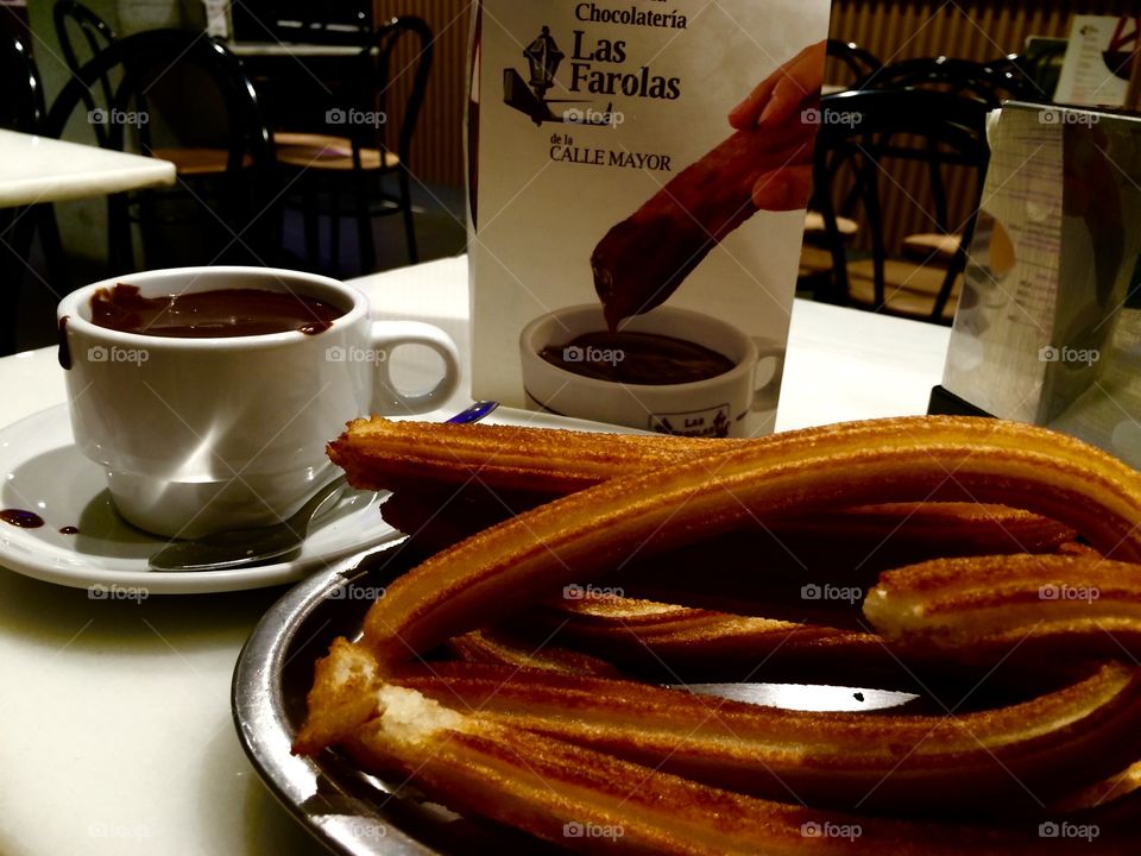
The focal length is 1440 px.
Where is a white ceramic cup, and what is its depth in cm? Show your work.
Pixel: (228, 400)
Opposite edges: (75, 428), (456, 360)
Apparent size = sqrt((456 - 75)^2 + (428 - 360)^2) = 387 px
Real size ≈ 11.7 cm
Depth = focal length * real size / apparent size = 1440 * 11.7 / 387 = 43.5 cm
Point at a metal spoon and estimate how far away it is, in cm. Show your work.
Pixel: (272, 534)
Opposite edges: (151, 570), (498, 406)
Apparent size = sqrt((498 - 151)^2 + (570 - 406)^2) = 384 px
Real size ≈ 11.5 cm
Depth = focal length * real size / apparent size = 1440 * 11.5 / 384 = 43.1 cm
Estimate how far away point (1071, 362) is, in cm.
47.9
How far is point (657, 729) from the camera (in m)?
0.370
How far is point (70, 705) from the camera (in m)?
0.397
